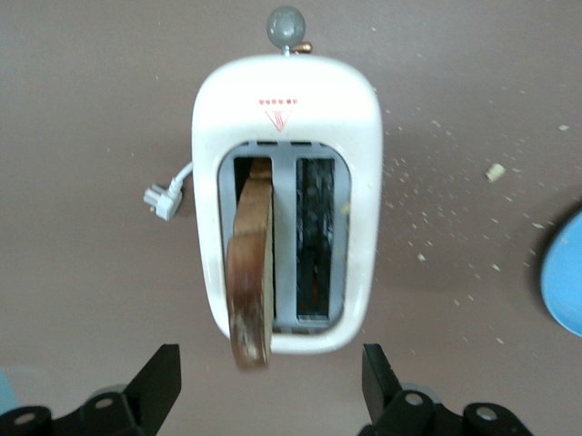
Question: Give the distance from the end effector fingertips to the blue plate at (564, 282). (in centimeters) Number only.
Answer: 41

Question: Give the distance from the end effector fingertips to the white toaster at (364, 136). (in centimeters) Number only.
Answer: 14

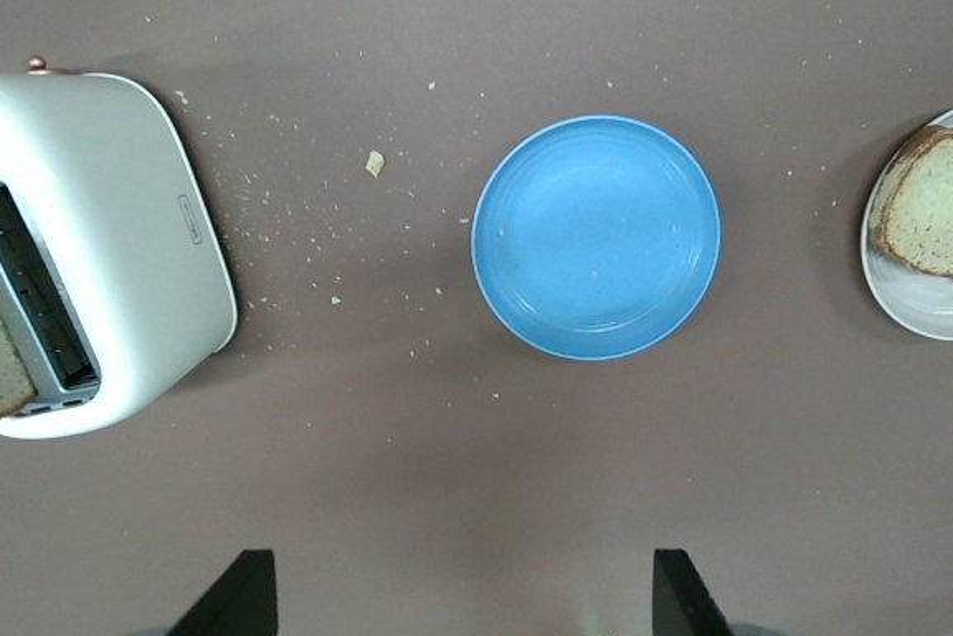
Question: Give the distance from the end effector fingertips to the toaster at (98, 246). (in centimeters) Number only.
Answer: 34

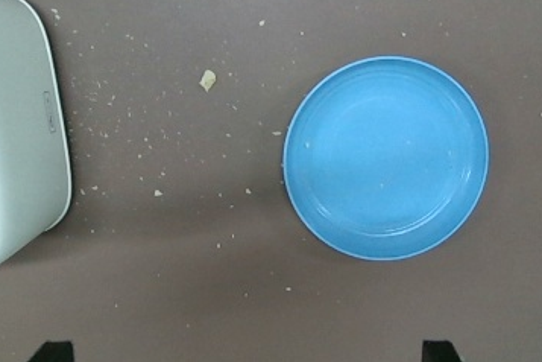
Question: Give the distance from the end effector fingertips to the blue plate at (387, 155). (in centimeters) Number only.
Answer: 43

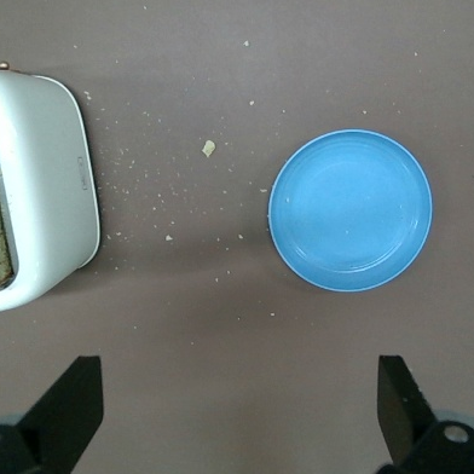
Question: Give the distance from the end effector fingertips to the blue plate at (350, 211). (in centimeters) Number only.
Answer: 43

